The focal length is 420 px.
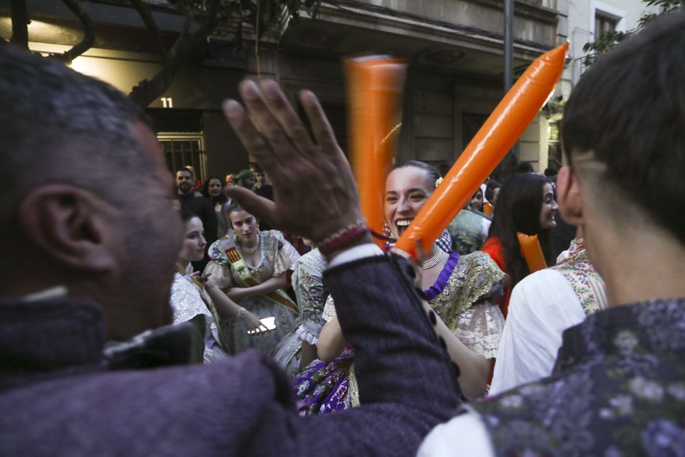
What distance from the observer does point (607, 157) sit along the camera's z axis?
0.64 m

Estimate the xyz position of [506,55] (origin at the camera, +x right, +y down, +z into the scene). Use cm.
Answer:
(233, -246, 593)

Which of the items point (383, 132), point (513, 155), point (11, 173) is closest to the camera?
point (11, 173)

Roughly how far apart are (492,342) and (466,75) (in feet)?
34.2

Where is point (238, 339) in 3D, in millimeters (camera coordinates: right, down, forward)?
(-832, 890, 3348)

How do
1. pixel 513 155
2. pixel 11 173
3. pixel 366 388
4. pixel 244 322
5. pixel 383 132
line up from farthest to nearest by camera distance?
pixel 513 155 > pixel 244 322 > pixel 383 132 > pixel 366 388 > pixel 11 173

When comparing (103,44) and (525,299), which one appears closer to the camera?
(525,299)

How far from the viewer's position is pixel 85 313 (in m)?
0.53

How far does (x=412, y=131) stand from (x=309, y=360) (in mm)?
8595

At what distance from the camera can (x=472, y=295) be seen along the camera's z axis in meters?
1.74

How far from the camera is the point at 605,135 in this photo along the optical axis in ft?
2.07

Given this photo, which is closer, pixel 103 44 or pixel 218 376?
pixel 218 376

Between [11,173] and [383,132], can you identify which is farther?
[383,132]

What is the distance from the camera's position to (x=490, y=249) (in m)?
2.73

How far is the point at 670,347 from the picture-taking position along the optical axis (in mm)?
537

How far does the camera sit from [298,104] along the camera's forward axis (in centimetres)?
837

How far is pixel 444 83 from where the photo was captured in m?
10.5

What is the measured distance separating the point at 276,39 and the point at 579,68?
914cm

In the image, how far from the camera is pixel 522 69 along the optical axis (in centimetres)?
1048

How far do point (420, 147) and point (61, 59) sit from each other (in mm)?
8189

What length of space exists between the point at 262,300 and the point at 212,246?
0.66 metres

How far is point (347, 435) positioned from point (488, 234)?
2.65 metres

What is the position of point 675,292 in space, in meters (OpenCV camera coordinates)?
(0.48, 0.09, 0.60)
